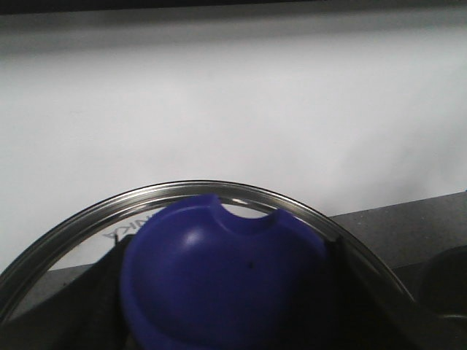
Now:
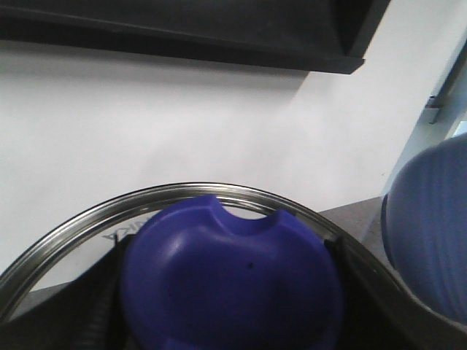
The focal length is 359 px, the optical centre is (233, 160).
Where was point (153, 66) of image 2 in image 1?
[339, 14]
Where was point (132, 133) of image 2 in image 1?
[315, 89]
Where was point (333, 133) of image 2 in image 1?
out of view
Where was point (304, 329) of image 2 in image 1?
on the gripper
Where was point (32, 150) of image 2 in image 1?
[228, 111]
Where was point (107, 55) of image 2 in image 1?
[294, 9]
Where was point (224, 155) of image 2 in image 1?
[413, 109]
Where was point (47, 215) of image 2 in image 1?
[240, 171]
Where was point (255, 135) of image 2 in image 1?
[453, 83]
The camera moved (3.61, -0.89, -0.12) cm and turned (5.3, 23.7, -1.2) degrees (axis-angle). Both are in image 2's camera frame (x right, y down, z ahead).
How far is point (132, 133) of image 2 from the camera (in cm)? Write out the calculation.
Same point in image 1: (315, 89)
Lens distortion: small
Corrected for the turn = (315, 89) rotated by (-5.3, -23.7, 1.2) degrees = (165, 124)
Shift in x = 165 − 132 = 33 px
Pixels from centre = 165 − 233 = -68 px
Depth = (focal length × move right − pixels from centre × move ahead) / shift = (359 × 3.61 − (-68) × (-0.12)) / 33 = (1295.99 − 8.16) / 33 = 1287.83 / 33 = 39.0 cm
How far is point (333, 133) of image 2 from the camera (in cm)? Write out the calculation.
Same point in image 1: out of view, so can't triangulate
Depth by eye ≈ 62.8 cm
